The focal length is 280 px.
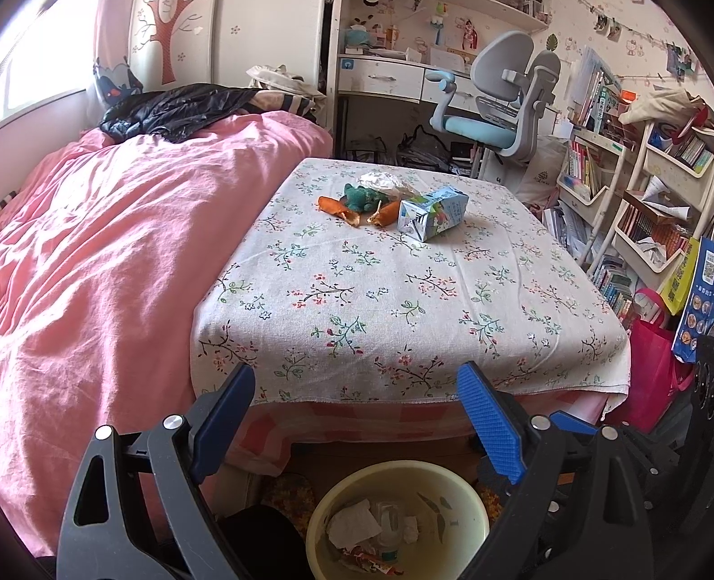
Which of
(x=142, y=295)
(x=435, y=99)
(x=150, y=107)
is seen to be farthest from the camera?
(x=435, y=99)

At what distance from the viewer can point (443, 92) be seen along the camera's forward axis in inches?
31.91

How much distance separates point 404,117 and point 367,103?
0.269 metres

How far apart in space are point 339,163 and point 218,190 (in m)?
0.320

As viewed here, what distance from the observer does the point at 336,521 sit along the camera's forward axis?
0.355 meters

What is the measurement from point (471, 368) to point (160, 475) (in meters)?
0.113

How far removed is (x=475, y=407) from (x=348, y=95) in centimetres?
150.4

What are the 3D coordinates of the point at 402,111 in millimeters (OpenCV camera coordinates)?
(305, -1195, 1573)

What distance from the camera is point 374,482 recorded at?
318 mm

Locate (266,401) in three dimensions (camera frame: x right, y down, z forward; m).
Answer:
(-0.087, 0.107, 0.242)

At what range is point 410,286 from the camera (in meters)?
0.277

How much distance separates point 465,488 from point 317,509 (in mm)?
181

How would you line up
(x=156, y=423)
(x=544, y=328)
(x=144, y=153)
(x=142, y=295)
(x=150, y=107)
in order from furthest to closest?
(x=150, y=107), (x=144, y=153), (x=544, y=328), (x=142, y=295), (x=156, y=423)

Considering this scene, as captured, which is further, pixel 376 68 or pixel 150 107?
pixel 376 68

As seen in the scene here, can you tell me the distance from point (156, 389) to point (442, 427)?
361 millimetres

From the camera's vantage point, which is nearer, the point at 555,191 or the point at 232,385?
the point at 232,385

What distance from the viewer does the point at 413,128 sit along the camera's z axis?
1.635 metres

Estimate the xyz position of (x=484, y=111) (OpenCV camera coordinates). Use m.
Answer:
(0.465, -0.649, 0.779)

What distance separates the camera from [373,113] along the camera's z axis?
159.8 centimetres

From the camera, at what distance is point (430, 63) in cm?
128.0

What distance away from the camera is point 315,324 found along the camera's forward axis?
0.726ft

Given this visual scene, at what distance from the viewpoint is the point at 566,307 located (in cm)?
27.0

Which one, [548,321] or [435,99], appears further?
[435,99]
